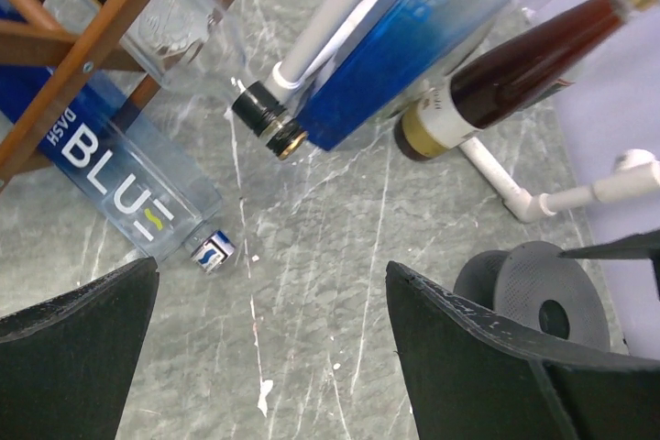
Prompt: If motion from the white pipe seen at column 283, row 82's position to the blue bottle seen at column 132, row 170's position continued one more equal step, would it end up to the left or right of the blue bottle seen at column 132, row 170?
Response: left

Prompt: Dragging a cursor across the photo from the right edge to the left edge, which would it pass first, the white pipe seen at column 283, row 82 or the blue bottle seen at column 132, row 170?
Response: the white pipe

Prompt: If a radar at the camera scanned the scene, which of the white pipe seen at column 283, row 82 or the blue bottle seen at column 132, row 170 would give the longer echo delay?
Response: the white pipe

